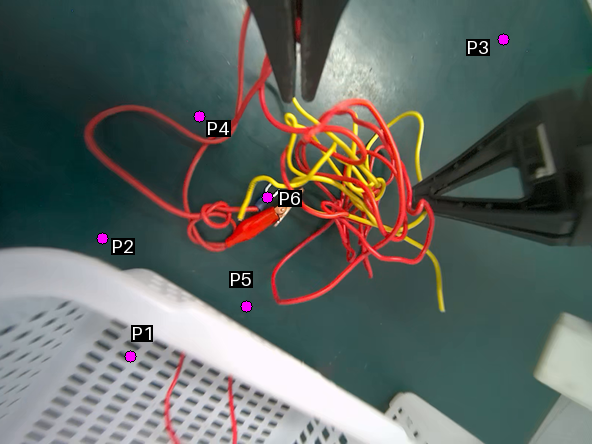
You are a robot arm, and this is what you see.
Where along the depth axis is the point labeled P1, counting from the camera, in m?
0.188
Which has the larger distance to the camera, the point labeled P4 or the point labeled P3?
point labeled P3
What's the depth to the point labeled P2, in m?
0.172
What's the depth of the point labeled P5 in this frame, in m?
0.209
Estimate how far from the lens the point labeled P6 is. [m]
0.194
